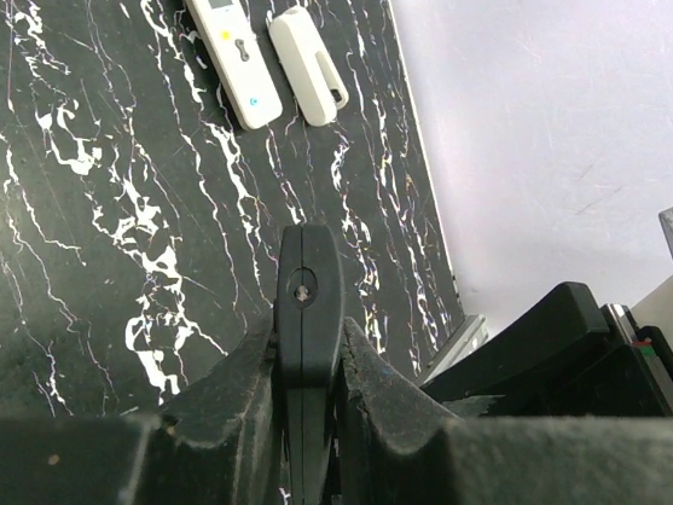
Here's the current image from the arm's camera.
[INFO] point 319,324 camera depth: 10.2 cm.
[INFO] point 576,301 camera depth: 18.0 cm.
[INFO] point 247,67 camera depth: 41.5 cm.
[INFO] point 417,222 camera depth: 70.7 cm.
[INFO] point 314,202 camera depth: 50.9 cm.
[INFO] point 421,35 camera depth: 78.1 cm.
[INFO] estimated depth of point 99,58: 32.7 cm.
